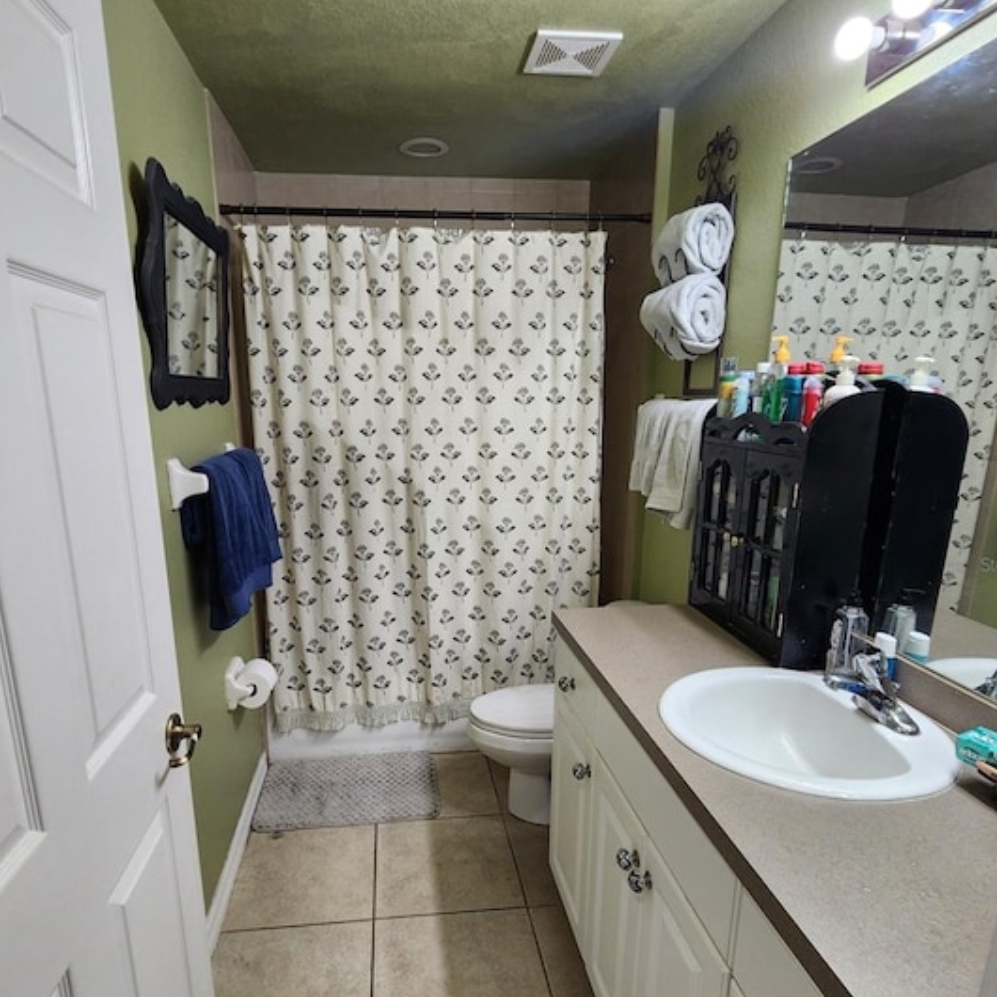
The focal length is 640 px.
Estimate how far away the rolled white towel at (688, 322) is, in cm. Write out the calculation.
Endpoints: (639, 317), (726, 317)
Physical span ≈ 23.2 cm
Span in pixels = 726 - 639 = 87 px
Depth = focal length × physical span / span in pixels = 640 × 23.2 / 87 = 170.7 cm
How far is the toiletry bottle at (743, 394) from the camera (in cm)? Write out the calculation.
Endpoints: (745, 371), (740, 416)
Physical span ≈ 10.9 cm
Span in pixels = √((745 - 740)² + (416 - 371)²) = 45 px
Depth = focal length × physical span / span in pixels = 640 × 10.9 / 45 = 155.0 cm
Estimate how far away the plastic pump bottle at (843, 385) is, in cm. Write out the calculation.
Endpoints: (821, 407), (860, 388)
Physical span ≈ 8.5 cm
Span in pixels = √((860 - 821)² + (407 - 388)²) = 43 px
Depth = focal length × physical span / span in pixels = 640 × 8.5 / 43 = 126.5 cm
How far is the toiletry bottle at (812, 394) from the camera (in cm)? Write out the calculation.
Endpoints: (816, 360), (806, 427)
Physical span ≈ 13.8 cm
Span in pixels = √((816 - 806)² + (427 - 360)²) = 68 px
Depth = focal length × physical span / span in pixels = 640 × 13.8 / 68 = 129.9 cm
